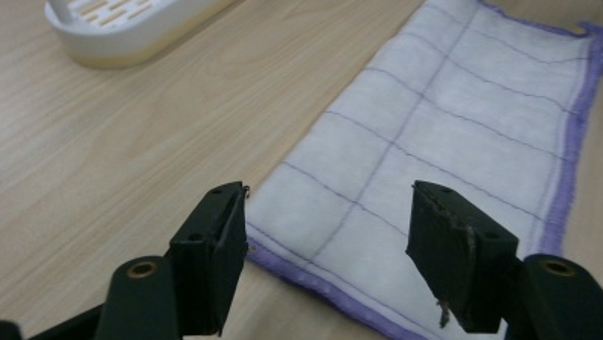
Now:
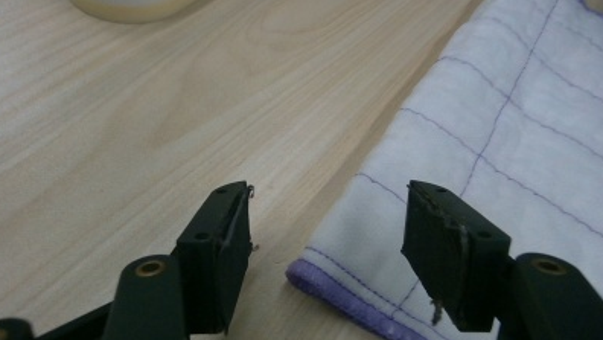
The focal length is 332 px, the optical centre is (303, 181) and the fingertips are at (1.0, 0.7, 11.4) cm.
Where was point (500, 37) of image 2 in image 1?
[414, 47]
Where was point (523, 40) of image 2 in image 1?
[437, 48]
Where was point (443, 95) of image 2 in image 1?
[360, 98]
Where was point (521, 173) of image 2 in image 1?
[429, 154]
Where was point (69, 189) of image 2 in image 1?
[62, 193]
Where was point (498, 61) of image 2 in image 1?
[411, 67]
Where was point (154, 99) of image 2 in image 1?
[130, 123]
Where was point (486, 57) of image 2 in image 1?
[400, 64]
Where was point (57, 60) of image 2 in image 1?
[58, 101]
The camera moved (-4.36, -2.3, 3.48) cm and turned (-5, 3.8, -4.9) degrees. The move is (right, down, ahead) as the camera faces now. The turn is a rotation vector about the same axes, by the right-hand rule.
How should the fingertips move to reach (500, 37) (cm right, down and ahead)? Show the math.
Match in image 1: (414, 47)
Lens distortion: small
With the camera's turn undone = (414, 47) rotated by (5, -3.8, 4.9) degrees = (406, 25)
Parallax in x = 406 - 500 = -94 px
Pixels from centre = 406 - 303 = 103 px
Depth = (focal length · move right - pixels from centre · move ahead) / parallax = (332 · (-4.36) - 103 · 3.48) / (-94) = (-1447.52 - 358.44) / (-94) = -1805.96 / (-94) = 19.2 cm
Right of the camera ≈ 11.5 cm
Down from the camera ≈ -8.5 cm
From the fingertips = (right, down, depth) - fingertips = (11.5, -8.5, 19.2) - (1.0, 0.7, 11.4) = (10.5, -9.2, 7.8) cm
If I closed now, would that point be between the fingertips? no
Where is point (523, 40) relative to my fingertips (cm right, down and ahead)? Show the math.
Match in image 1: (437, 48)
Lens distortion: small
With the camera's turn undone = (437, 48) rotated by (5, -3.8, 4.9) degrees = (429, 28)
Parallax in x = 429 - 523 = -94 px
Pixels from centre = 429 - 303 = 126 px
Depth = (focal length · move right - pixels from centre · move ahead) / parallax = (332 · (-4.36) - 126 · 3.48) / (-94) = (-1447.52 - 438.48) / (-94) = -1886 / (-94) = 20.1 cm
Right of the camera ≈ 13.5 cm
Down from the camera ≈ -8.7 cm
From the fingertips = (right, down, depth) - fingertips = (13.5, -8.7, 20.1) - (1.0, 0.7, 11.4) = (12.5, -9.4, 8.7) cm
If I closed now, would that point be between the fingertips? no
